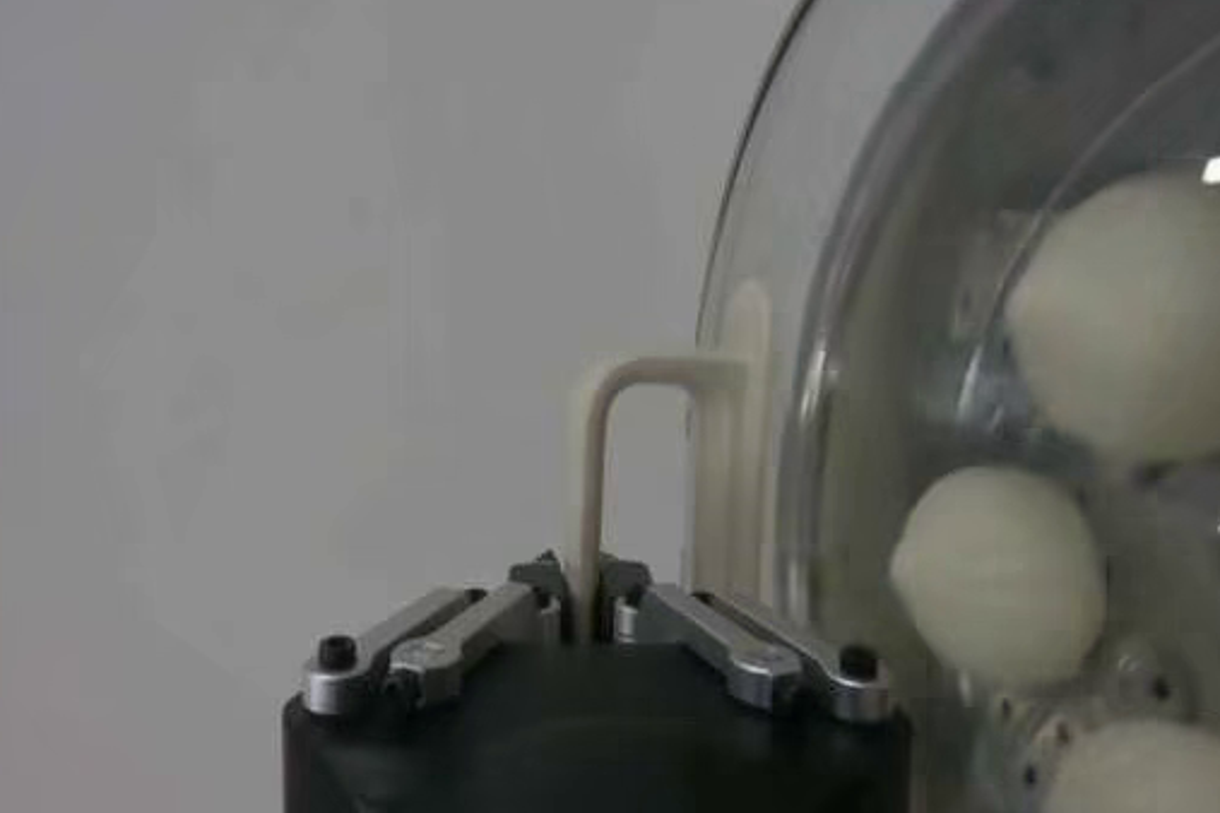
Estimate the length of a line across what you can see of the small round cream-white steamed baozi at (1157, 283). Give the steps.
Real span ≈ 7.8 cm
Edges: (1157, 174), (1157, 463)
Apparent span = 463 - 174 = 289 px
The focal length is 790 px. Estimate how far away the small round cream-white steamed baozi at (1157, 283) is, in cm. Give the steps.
Depth = focal length · real span / apparent span = 790 · 7.8 / 289 = 21.3 cm
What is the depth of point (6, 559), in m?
0.498
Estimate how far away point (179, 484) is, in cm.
50.2
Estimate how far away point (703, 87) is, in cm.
48.9
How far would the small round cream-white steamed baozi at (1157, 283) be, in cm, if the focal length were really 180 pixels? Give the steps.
Depth = focal length · real span / apparent span = 180 · 7.8 / 289 = 4.9 cm
